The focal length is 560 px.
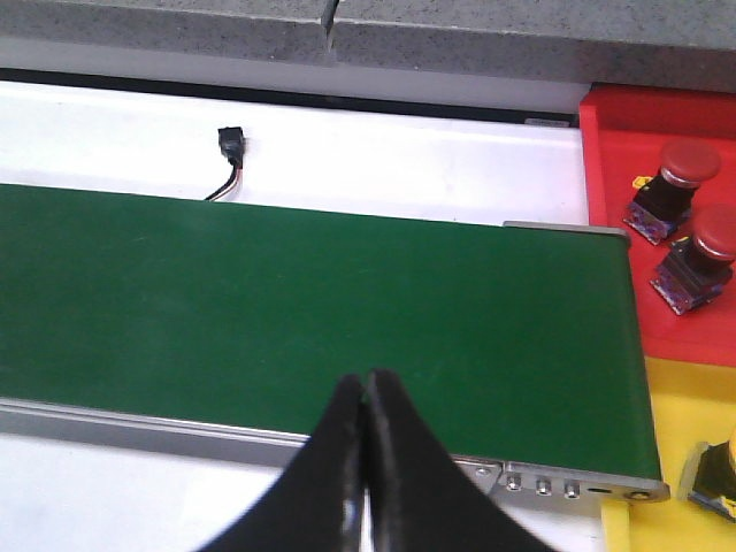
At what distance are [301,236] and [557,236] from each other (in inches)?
6.36

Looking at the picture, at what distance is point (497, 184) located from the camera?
1.553ft

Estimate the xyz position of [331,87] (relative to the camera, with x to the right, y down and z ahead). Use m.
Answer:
(-0.030, -0.161, 0.522)

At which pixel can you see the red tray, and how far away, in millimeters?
(610,151), 487 millimeters

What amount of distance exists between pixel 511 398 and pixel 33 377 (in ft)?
0.855

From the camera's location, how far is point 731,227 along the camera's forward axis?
0.345 m

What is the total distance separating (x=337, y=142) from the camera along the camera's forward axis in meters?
0.507

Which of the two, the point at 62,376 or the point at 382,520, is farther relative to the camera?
the point at 62,376

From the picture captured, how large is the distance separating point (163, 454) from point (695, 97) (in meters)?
0.475

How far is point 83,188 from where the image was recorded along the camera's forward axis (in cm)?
48.5

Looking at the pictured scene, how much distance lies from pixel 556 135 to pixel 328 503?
19.20 inches

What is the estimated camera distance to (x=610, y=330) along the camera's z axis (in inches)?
12.64

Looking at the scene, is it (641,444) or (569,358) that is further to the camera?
(569,358)

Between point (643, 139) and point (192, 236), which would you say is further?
point (643, 139)

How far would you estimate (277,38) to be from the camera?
18.28 inches

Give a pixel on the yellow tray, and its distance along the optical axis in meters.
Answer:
(679, 415), 0.359 meters

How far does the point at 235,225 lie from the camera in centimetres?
37.0

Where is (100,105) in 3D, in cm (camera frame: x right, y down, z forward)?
(-25.0, -15.0, 54.2)

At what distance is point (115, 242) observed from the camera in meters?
0.365
